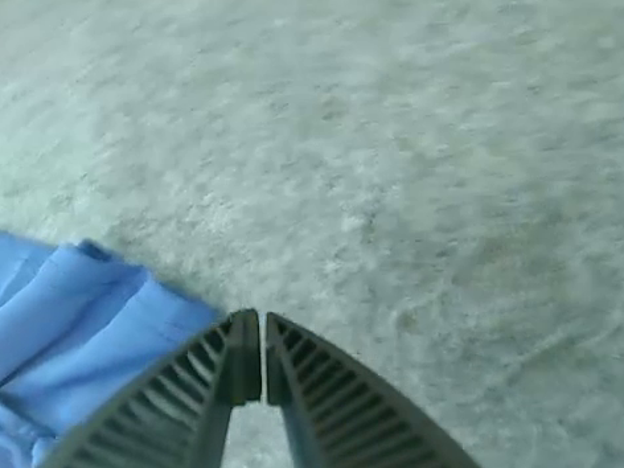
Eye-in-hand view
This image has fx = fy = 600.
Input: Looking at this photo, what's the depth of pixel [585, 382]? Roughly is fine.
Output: 22 centimetres
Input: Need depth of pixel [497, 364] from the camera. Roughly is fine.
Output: 23 centimetres
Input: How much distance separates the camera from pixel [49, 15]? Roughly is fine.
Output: 37 centimetres
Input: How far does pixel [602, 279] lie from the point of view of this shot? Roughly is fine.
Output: 23 centimetres
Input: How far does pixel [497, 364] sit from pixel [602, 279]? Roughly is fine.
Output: 5 centimetres
